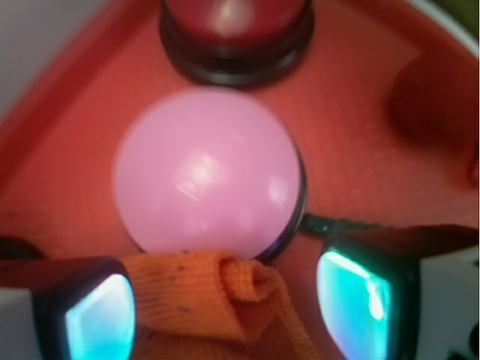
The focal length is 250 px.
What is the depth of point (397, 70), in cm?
13.4
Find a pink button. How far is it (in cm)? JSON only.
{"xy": [207, 174], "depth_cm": 8.9}
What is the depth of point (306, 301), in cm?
11.2
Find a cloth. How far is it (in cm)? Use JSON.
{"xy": [208, 305], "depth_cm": 6.7}
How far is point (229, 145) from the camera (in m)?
0.091
